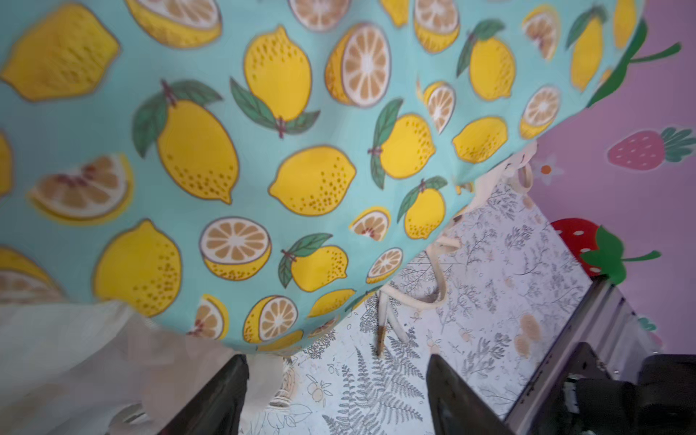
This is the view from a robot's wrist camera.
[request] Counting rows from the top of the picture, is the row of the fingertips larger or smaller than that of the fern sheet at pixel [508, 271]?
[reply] larger
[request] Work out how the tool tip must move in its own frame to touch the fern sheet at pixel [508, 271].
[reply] right 27.3 cm, down 15.5 cm, forward 25.6 cm
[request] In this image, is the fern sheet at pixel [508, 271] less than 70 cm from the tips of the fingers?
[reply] yes
